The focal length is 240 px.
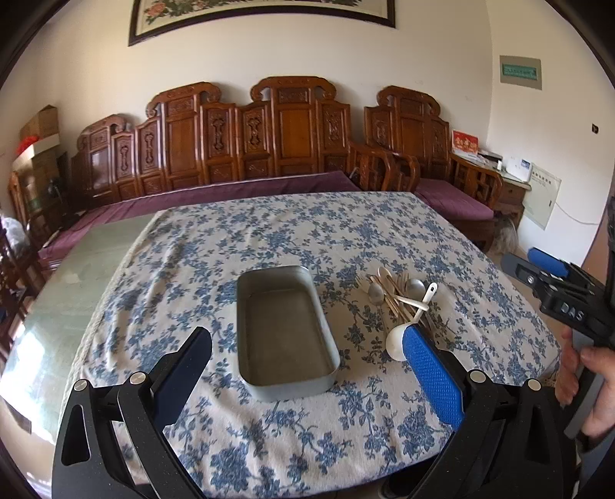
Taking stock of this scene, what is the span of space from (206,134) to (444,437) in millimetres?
1613

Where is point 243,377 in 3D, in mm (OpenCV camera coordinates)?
(-74, 135, 244)

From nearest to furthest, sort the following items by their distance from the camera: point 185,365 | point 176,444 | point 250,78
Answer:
1. point 185,365
2. point 176,444
3. point 250,78

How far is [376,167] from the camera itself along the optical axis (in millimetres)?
1023

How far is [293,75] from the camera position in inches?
44.32

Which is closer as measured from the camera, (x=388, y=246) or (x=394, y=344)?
(x=394, y=344)

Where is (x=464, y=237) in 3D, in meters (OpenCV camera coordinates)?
(0.482, -0.075, 0.608)

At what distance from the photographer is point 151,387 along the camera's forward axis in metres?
0.062

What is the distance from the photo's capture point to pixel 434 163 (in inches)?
56.41

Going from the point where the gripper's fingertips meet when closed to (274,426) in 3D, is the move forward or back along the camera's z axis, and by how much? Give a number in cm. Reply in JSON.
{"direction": "forward", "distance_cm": 10.7}

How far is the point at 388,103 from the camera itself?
1256mm

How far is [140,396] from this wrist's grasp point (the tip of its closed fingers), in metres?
0.095

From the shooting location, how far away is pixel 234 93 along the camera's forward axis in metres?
1.136

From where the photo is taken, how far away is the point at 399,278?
1.519 feet

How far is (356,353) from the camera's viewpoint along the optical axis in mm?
327

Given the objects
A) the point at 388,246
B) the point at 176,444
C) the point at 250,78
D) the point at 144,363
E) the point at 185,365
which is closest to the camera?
the point at 185,365

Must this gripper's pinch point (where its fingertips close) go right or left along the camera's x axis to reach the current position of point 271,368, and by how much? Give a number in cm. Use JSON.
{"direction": "left", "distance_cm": 5.0}

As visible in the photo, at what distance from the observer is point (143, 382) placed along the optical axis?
62mm

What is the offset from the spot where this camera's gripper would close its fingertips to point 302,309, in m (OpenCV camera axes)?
(-0.008, 0.047, 0.266)

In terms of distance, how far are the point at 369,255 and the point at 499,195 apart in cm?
121.3

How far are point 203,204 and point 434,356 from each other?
0.836 metres

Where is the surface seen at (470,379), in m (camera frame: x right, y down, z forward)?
(0.059, 0.043, 0.063)

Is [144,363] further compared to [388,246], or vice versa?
[388,246]

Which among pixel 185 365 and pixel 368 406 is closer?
pixel 185 365

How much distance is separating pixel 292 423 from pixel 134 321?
336mm

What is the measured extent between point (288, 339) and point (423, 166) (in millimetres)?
1595

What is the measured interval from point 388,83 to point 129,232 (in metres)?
1.699
